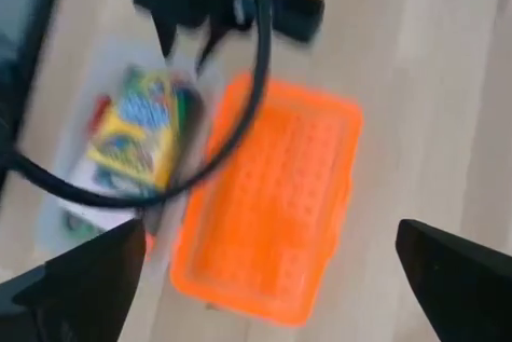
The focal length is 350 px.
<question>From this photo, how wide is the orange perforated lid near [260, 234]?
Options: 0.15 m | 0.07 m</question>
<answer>0.15 m</answer>
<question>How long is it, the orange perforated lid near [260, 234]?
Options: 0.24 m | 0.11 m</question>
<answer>0.24 m</answer>
